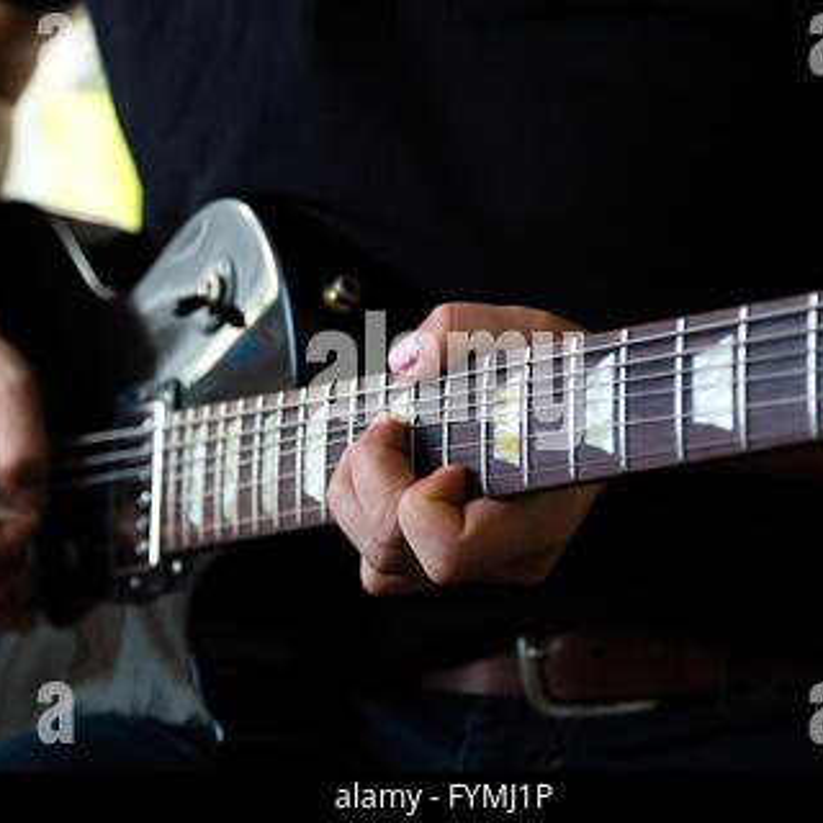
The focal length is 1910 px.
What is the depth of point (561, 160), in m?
0.702
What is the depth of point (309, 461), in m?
0.658
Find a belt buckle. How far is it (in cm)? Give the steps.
Position in the image: (564, 708)
Edge pixels: (518, 667), (654, 708)
Apparent span = √((654 − 518)² + (708 − 667)²) = 142 px
True span ≈ 5.3 cm
Distance = focal length × true span ÷ apparent span = 1910 × 5.3 ÷ 142 = 71.3 cm
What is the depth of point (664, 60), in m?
0.693
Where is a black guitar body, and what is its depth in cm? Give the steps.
Position in the image: (183, 361)
Edge pixels: (137, 237), (281, 752)
Apparent span = √((281 − 137)² + (752 − 237)²) = 535 px
True span ≈ 21.2 cm
Distance = focal length × true span ÷ apparent span = 1910 × 21.2 ÷ 535 = 75.7 cm
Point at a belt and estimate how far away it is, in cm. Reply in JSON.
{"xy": [613, 672], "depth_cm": 71.0}
